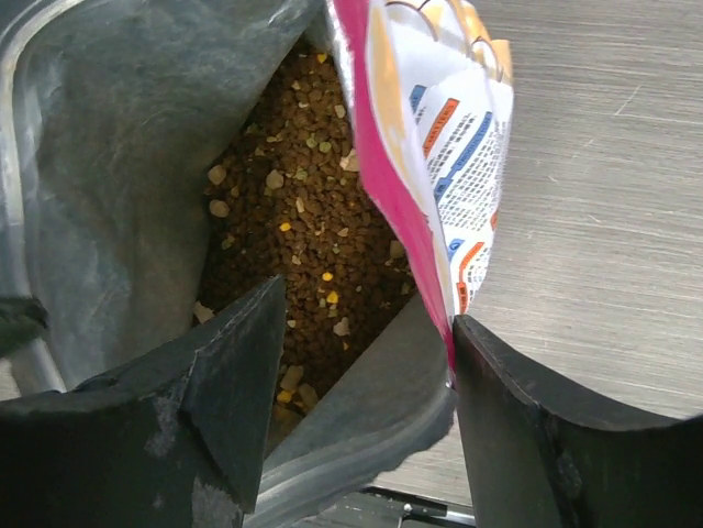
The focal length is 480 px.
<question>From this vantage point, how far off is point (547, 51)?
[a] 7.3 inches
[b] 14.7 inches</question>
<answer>b</answer>
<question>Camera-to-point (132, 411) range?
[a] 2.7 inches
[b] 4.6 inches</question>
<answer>a</answer>
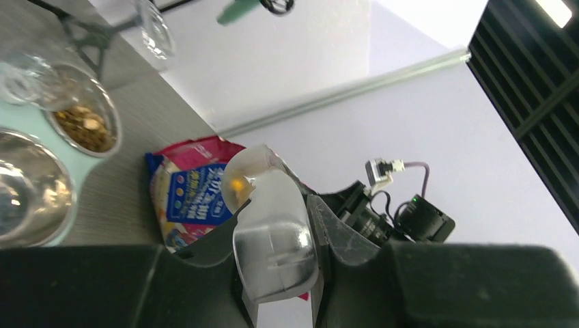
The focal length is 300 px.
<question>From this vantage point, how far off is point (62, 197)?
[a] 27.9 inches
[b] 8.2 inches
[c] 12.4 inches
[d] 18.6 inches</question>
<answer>c</answer>
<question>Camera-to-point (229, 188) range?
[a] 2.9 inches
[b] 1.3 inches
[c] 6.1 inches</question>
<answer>c</answer>
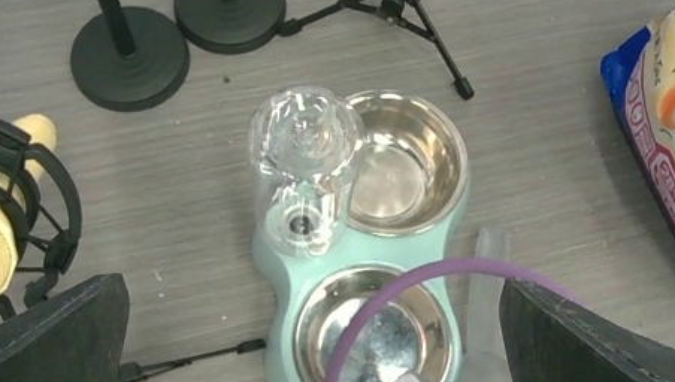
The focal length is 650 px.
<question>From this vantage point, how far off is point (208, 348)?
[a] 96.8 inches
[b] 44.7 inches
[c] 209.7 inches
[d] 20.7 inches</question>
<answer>d</answer>
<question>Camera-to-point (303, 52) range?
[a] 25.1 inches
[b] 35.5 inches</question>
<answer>a</answer>
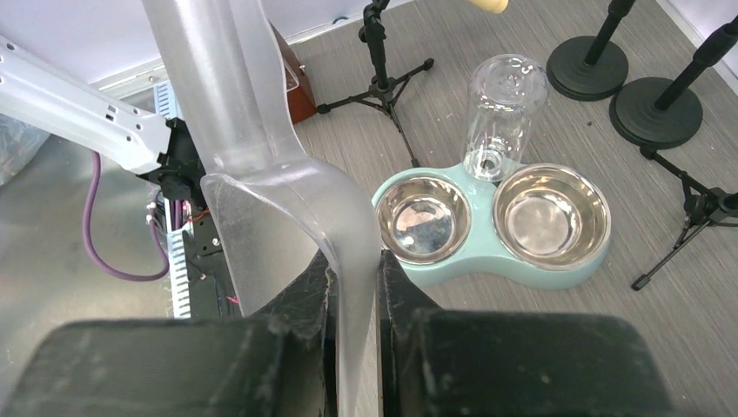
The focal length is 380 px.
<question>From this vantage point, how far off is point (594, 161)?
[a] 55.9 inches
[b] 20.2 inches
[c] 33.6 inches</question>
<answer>b</answer>
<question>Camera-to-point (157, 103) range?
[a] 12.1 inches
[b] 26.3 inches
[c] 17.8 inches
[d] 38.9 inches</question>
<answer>b</answer>
